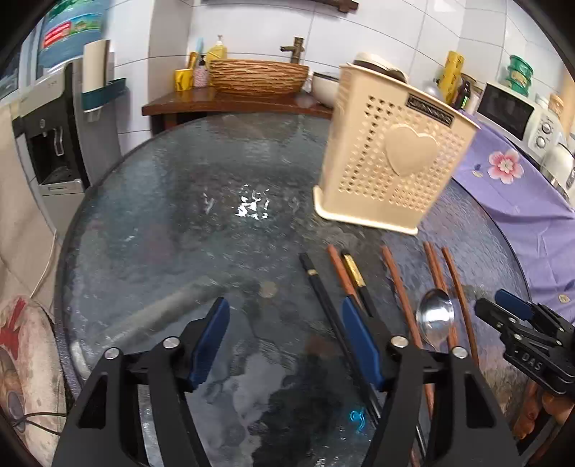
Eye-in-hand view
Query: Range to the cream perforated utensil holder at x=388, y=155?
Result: 171 mm
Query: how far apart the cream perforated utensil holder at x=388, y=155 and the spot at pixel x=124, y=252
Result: 255 mm
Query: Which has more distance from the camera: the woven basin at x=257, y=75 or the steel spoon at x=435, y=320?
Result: The woven basin
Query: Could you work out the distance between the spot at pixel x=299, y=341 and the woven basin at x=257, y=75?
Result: 735 mm
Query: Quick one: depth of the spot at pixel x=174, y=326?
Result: 130 mm
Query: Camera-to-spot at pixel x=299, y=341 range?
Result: 140 mm
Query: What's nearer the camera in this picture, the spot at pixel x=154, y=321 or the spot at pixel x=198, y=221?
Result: The spot at pixel x=154, y=321
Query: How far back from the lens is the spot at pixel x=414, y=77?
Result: 841 mm
